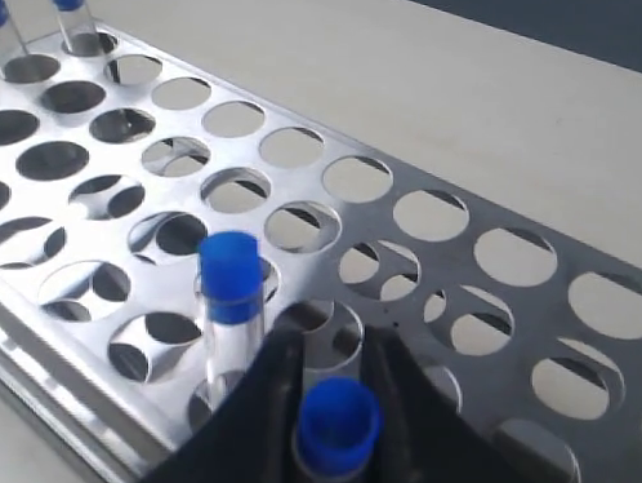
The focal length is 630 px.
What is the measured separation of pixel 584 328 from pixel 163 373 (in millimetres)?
96

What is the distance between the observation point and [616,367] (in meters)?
0.141

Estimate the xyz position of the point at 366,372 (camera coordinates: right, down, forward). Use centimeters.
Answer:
(0.8, 2.1, 10.6)

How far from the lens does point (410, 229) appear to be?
31.0 cm

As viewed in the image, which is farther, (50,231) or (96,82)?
(96,82)

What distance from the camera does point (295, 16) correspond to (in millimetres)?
489

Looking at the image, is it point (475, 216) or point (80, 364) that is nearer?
point (80, 364)

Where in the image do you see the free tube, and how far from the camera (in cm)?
(231,277), 11.9 cm

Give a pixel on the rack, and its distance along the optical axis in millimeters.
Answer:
(328, 208), 184 millimeters

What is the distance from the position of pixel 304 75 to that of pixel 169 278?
28.7 cm

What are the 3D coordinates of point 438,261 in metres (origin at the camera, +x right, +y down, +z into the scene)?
(0.031, 0.005, 0.166)

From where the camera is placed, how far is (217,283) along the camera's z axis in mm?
120

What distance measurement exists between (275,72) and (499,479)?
1.237 ft

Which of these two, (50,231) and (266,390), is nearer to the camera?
(266,390)

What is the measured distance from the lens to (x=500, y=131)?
37.5cm

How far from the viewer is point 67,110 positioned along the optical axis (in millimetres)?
227

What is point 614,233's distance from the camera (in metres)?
0.309

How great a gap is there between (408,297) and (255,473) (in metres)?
0.090

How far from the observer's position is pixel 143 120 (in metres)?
0.223
